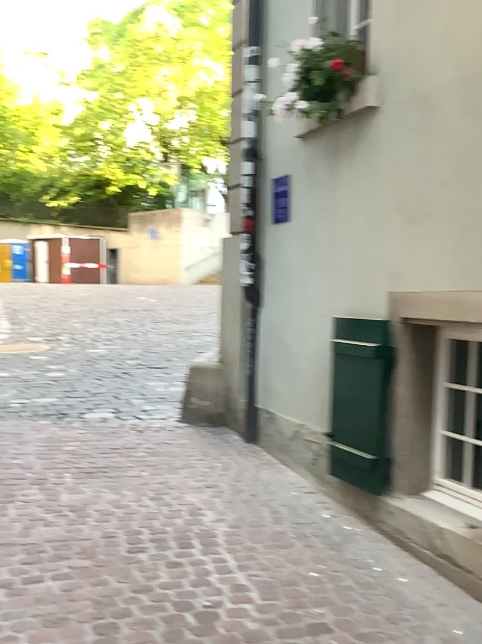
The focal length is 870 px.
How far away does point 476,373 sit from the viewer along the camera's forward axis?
160 inches

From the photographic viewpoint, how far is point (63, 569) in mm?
3529

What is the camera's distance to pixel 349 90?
447 centimetres

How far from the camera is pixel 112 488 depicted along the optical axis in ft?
15.4

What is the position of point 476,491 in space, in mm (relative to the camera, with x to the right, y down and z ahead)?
(1077, 776, 3953)

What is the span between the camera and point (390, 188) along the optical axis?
13.9 ft

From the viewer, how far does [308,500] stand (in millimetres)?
4641

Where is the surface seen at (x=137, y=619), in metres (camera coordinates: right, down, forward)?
(-0.37, 1.06, 3.08)

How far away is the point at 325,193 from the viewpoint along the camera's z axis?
4986mm

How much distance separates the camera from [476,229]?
3.55 metres

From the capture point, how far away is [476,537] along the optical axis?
3.52 m

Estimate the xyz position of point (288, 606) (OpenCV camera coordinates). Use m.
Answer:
(0.18, 1.06, 3.23)
